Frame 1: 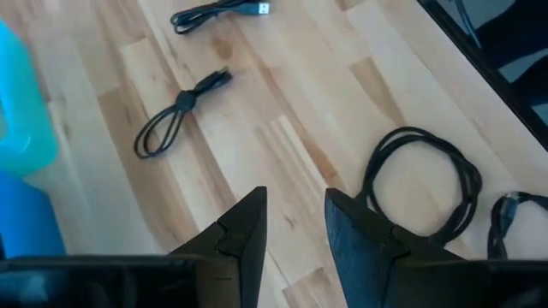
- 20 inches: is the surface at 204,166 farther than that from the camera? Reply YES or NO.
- NO
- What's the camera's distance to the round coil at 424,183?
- Approximately 11.3 inches
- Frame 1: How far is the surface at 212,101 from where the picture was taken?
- Approximately 12.2 inches
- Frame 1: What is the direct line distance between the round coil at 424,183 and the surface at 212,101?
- Approximately 9.6 inches
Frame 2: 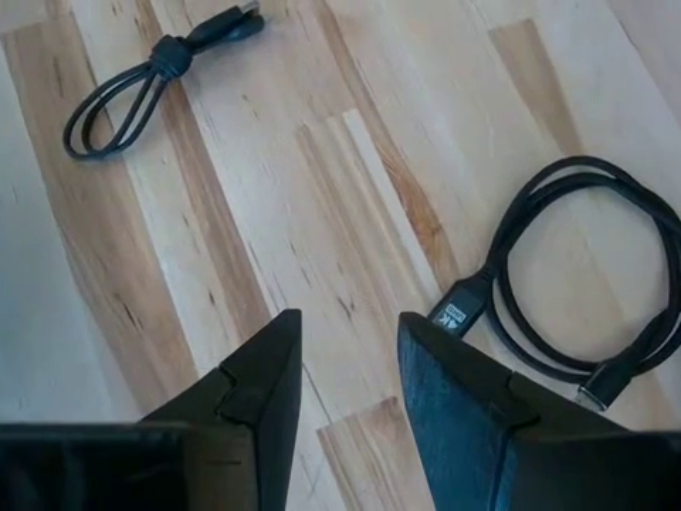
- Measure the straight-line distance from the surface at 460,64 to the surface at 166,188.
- Approximately 7.4 inches
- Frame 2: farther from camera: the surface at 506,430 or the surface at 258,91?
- The surface at 258,91
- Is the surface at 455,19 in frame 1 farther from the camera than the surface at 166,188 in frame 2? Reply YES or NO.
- YES
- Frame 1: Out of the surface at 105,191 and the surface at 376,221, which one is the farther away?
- The surface at 105,191
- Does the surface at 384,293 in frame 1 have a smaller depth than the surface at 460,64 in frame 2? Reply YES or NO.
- YES
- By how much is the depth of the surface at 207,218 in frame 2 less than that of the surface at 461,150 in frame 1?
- 2.1 inches
